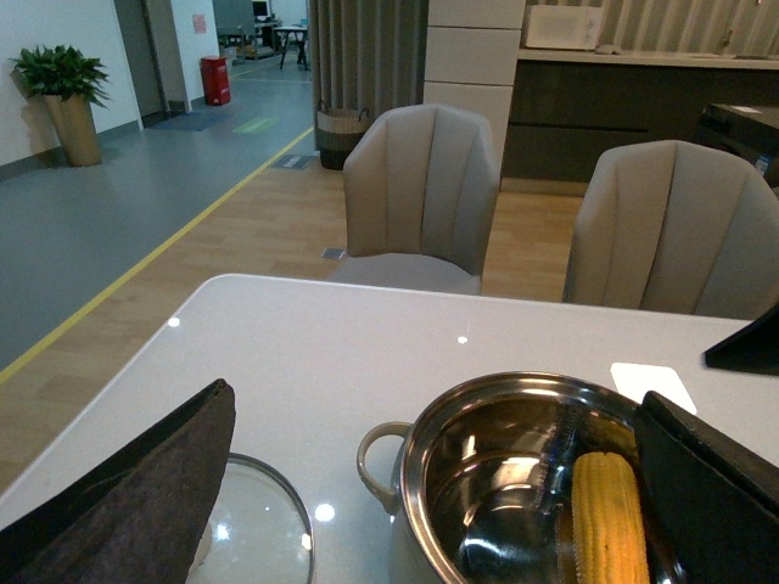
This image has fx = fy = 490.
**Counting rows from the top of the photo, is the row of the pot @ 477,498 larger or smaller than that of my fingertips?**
The row number is larger for the pot @ 477,498.

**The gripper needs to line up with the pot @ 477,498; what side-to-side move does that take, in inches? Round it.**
Roughly 3 inches right.

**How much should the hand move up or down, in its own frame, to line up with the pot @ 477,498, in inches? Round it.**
It's 12 inches down in the gripper's frame.

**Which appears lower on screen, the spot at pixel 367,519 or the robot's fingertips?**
The spot at pixel 367,519 is lower in the photo.

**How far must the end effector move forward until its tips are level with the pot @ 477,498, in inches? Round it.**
8 inches more.

